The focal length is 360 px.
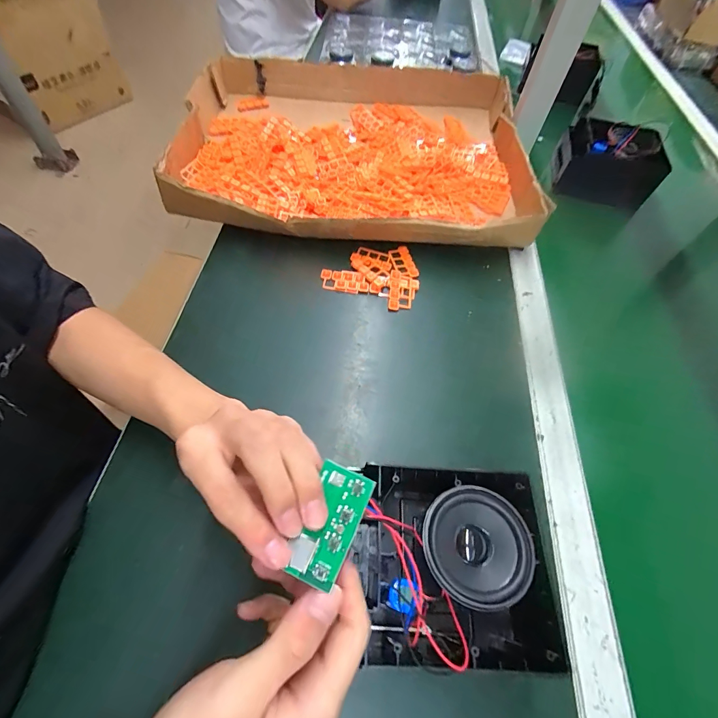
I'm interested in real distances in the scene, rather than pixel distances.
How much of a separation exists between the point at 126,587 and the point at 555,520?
0.361m

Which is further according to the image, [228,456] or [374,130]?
[374,130]

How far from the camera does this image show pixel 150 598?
283mm

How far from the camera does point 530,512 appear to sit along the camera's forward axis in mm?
270

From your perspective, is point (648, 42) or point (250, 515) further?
point (648, 42)

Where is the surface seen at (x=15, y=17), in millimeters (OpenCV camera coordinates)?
(-1450, -1442, 1542)

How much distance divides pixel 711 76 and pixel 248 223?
4.195 feet

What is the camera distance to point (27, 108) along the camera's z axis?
5.109 feet

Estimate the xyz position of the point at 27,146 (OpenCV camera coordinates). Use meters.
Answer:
(-1.493, -0.958, 1.644)

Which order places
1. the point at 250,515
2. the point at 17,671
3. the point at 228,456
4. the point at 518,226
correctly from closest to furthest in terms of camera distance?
the point at 250,515
the point at 228,456
the point at 17,671
the point at 518,226

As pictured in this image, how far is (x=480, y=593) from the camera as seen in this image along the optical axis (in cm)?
23.5

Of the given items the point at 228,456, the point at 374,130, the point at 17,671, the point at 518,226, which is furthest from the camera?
the point at 374,130

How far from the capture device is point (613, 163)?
566 millimetres

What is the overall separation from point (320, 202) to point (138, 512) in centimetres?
42.0

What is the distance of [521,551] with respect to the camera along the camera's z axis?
0.253 metres

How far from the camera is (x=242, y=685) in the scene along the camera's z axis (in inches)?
5.99

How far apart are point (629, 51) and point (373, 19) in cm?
74.1

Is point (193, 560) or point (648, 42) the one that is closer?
point (193, 560)

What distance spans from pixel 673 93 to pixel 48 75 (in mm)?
2376

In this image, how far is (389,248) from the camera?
489 millimetres

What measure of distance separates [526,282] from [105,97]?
2310mm

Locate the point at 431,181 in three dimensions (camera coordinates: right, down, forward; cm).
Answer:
(10.8, -26.5, 54.3)

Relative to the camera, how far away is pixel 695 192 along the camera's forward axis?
103.7 cm
